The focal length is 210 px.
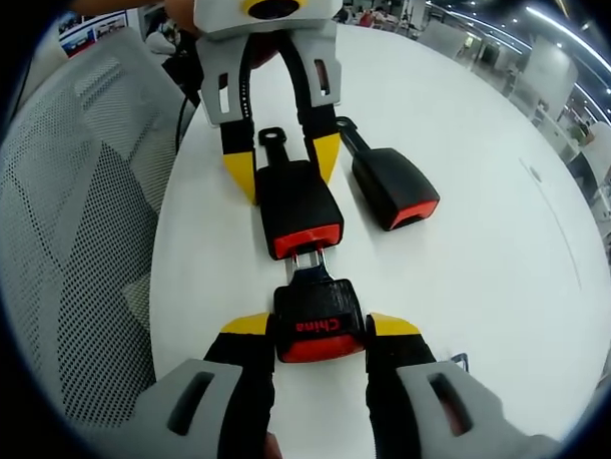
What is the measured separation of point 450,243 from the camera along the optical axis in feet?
0.54

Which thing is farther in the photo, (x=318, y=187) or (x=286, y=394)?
(x=318, y=187)

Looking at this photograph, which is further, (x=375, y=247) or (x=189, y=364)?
(x=375, y=247)

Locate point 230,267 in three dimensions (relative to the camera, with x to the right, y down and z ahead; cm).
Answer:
(-5.5, 2.8, 14.8)

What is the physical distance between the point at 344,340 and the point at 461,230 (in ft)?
0.54

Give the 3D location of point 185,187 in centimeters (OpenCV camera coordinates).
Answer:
(-12.0, -4.1, 18.6)

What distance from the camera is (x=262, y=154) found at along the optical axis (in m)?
0.21

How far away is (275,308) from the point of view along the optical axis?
12.1 cm

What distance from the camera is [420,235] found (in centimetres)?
16.8

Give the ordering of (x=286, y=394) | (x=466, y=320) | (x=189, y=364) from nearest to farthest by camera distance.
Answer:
1. (x=189, y=364)
2. (x=286, y=394)
3. (x=466, y=320)

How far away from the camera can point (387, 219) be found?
0.15m

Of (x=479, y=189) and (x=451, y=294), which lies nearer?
(x=451, y=294)

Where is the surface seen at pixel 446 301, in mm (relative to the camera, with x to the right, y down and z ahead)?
(113, 58, 137)

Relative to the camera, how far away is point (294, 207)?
14.1 centimetres

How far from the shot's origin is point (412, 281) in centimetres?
14.7

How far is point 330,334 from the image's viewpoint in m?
0.11

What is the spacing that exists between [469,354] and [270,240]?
0.18 meters

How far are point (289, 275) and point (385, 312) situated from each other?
0.239 feet

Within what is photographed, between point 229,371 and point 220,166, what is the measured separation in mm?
192

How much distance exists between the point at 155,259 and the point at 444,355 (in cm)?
24.4

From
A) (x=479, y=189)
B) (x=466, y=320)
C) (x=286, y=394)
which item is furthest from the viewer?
(x=479, y=189)

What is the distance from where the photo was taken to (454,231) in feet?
0.57

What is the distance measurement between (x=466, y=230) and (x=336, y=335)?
173 mm
